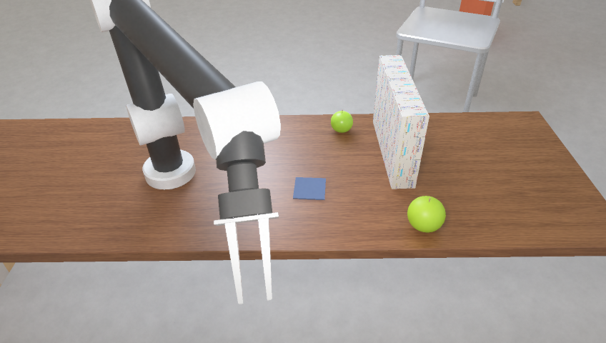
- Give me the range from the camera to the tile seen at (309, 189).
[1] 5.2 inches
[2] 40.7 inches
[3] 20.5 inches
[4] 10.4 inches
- 2
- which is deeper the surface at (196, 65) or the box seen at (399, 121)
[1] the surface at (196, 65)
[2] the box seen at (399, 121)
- 2
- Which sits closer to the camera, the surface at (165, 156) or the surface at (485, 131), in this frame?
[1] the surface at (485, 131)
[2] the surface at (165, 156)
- 2
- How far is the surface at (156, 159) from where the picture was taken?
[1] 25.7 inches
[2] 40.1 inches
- 2
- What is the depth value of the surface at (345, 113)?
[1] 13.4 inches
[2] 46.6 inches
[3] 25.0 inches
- 2
